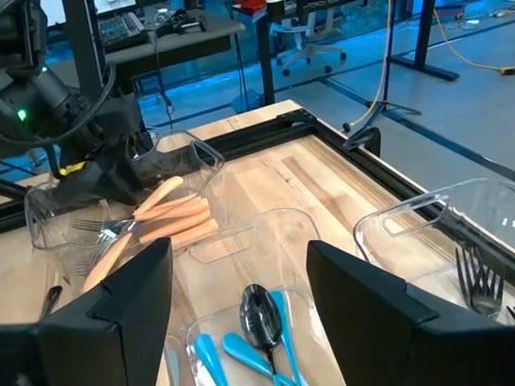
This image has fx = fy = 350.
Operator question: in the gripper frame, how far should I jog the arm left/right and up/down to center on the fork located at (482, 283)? 26.5 centimeters to the right, 15.9 centimeters down
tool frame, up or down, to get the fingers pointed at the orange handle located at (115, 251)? down
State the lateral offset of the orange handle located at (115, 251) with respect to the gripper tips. 15.2 centimeters to the left
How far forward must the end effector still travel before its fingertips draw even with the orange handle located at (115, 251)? 32.7 centimeters
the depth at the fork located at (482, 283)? 35.7 centimeters
